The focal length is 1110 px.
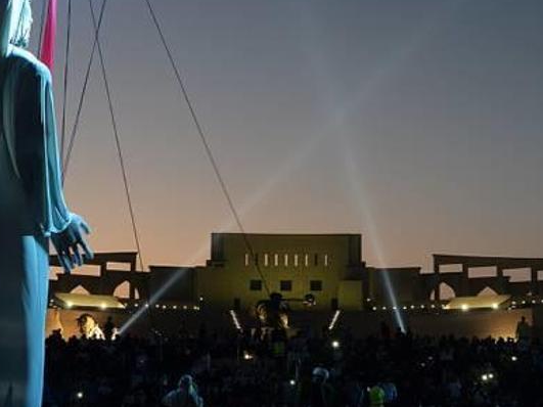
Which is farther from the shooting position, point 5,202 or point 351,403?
point 351,403

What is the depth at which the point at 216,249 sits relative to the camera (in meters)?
47.8

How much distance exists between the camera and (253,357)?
2887 centimetres

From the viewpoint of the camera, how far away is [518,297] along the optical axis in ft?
138

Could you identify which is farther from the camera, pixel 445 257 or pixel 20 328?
pixel 445 257

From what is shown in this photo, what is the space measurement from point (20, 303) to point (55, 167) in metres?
1.59

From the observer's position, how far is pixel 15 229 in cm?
1261

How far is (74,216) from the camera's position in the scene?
1325 centimetres

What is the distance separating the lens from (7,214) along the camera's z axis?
1264 centimetres

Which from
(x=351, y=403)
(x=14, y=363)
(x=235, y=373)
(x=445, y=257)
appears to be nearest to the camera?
(x=14, y=363)

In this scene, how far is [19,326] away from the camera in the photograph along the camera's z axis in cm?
1262

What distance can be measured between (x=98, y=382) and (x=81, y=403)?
2.44ft

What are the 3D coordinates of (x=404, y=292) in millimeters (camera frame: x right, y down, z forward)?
(5455, 3676, 45133)

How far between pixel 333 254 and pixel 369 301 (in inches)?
103

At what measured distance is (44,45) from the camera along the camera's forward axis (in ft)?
48.4

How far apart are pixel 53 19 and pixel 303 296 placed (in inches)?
1309

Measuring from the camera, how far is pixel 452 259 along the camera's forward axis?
45001mm

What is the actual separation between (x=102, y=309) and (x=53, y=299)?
2.04 metres

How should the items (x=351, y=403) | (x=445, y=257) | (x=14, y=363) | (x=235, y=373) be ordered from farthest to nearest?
(x=445, y=257), (x=235, y=373), (x=351, y=403), (x=14, y=363)

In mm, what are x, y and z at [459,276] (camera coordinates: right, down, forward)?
(7700, 2994, 44884)

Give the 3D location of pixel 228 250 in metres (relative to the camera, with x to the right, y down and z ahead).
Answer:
(-1.83, 1.99, 47.51)

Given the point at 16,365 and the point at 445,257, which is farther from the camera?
the point at 445,257

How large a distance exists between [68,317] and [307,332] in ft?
41.5
